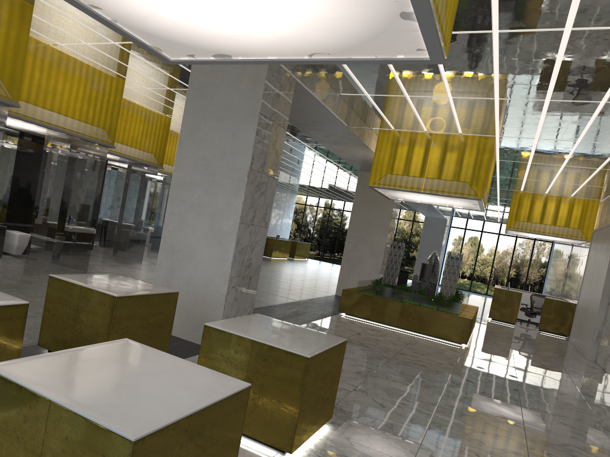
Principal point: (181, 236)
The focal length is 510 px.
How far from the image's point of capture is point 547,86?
31.2 ft

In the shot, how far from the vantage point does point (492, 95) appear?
415 inches

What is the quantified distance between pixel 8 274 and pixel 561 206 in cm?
2263

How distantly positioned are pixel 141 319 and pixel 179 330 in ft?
8.63

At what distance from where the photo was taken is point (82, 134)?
46.1 feet

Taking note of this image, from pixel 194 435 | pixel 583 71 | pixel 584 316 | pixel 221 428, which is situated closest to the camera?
pixel 194 435

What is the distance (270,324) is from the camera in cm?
661

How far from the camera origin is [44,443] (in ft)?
10.1

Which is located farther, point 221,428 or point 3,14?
point 3,14

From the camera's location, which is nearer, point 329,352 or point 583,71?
point 329,352

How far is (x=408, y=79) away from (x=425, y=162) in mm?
5034

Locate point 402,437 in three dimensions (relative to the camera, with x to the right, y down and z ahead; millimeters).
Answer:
(2870, 2628, 6626)

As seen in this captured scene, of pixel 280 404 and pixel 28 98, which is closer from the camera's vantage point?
pixel 280 404

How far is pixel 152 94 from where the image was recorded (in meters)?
16.4

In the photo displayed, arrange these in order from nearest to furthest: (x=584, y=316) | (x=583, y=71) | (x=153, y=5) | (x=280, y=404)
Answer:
(x=153, y=5)
(x=280, y=404)
(x=583, y=71)
(x=584, y=316)

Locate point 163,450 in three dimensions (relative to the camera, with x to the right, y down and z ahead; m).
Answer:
(-0.11, 1.27, 3.01)

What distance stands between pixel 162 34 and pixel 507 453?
6.86 metres

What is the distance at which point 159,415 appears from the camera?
310 centimetres

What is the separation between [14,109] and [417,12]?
1021 centimetres

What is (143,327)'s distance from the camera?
7297mm

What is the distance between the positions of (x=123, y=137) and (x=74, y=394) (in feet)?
50.6

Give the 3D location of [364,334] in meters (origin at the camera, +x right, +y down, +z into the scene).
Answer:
(4.89, 2.63, 13.57)

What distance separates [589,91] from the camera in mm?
9357
